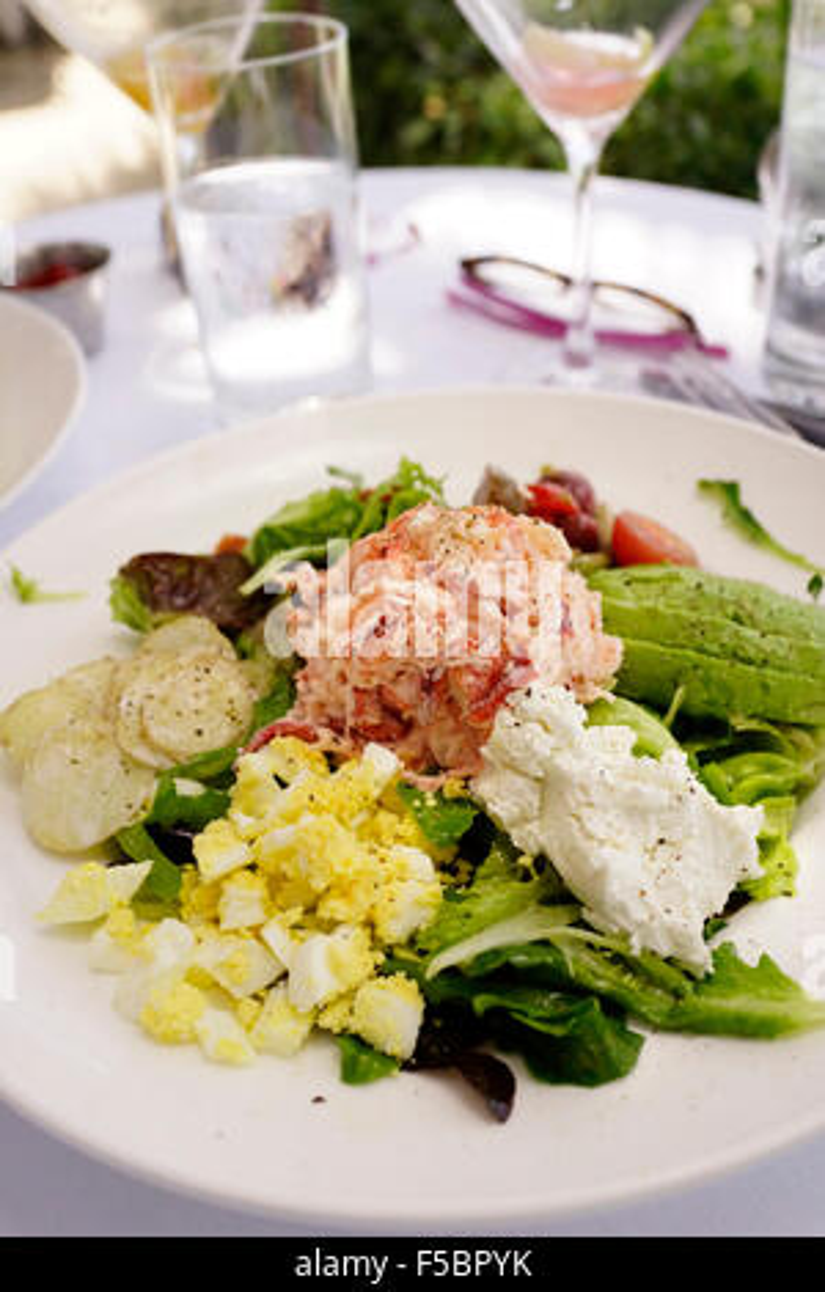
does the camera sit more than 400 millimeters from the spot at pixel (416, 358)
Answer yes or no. Yes
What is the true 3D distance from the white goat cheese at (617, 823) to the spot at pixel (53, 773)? 165 millimeters
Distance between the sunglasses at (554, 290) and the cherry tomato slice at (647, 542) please 242 millimeters
